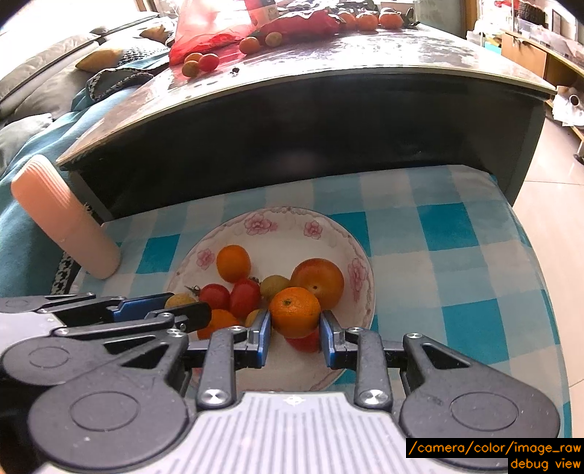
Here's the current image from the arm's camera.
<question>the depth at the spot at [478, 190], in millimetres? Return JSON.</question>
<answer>{"value_mm": 252}</answer>
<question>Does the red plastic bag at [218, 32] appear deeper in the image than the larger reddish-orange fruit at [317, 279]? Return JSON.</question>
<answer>{"value": true}</answer>
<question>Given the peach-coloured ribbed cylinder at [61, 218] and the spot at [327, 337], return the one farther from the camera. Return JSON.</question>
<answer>{"value": "peach-coloured ribbed cylinder at [61, 218]"}</answer>
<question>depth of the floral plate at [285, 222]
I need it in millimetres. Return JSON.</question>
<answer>{"value_mm": 262}</answer>
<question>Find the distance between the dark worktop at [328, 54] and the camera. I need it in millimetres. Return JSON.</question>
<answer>{"value_mm": 230}</answer>
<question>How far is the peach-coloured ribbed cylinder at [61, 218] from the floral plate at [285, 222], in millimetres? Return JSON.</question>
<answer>{"value_mm": 255}</answer>
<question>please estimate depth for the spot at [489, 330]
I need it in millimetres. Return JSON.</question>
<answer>{"value_mm": 177}</answer>
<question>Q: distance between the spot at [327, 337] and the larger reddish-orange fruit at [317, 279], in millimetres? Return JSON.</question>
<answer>{"value_mm": 87}</answer>
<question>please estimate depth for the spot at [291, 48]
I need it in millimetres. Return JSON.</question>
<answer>{"value_mm": 294}</answer>
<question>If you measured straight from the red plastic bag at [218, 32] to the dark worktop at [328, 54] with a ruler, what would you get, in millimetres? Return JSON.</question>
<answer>{"value_mm": 466}</answer>
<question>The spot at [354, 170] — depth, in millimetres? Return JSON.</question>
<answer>{"value_mm": 297}</answer>
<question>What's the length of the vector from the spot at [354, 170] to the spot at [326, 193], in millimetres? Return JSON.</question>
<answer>{"value_mm": 43}</answer>
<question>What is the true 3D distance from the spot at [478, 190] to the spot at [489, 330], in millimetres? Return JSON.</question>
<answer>{"value_mm": 162}</answer>
